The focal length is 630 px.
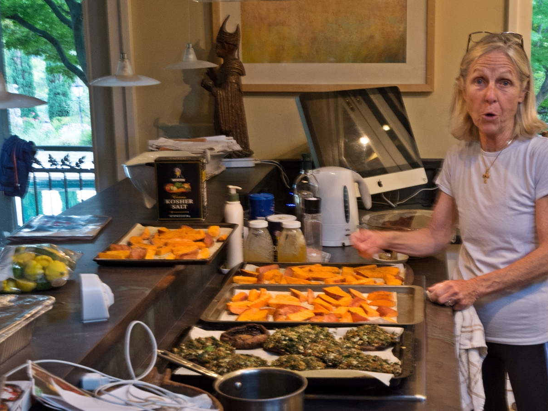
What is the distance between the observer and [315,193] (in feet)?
7.12

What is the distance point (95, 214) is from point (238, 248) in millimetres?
563

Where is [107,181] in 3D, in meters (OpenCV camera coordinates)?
(-0.92, -0.13, 3.48)

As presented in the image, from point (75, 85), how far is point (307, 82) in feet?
4.37

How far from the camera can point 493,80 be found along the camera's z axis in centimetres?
162

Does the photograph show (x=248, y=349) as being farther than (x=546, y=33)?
No

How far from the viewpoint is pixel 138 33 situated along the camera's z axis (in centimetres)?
326

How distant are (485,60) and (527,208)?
1.29 ft

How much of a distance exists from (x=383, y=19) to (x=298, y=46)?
0.42 m

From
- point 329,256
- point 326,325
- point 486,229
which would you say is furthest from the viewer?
point 329,256

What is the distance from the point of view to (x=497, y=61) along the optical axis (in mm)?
1613

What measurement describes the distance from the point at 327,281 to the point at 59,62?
2.53 meters

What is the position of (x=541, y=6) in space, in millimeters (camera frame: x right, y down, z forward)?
(1971, -1470, 4721)

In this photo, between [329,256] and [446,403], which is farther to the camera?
[329,256]

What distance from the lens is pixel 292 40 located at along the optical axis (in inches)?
123

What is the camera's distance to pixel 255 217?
84.9 inches

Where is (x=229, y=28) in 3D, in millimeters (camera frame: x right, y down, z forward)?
(-221, -881, 3147)

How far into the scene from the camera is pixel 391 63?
3.10 meters

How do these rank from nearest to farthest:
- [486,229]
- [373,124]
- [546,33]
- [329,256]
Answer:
[486,229], [329,256], [373,124], [546,33]

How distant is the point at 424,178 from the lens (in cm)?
288

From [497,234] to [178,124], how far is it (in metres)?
2.01

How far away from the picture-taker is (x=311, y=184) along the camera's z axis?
2179 millimetres

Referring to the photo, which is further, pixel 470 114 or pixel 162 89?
pixel 162 89
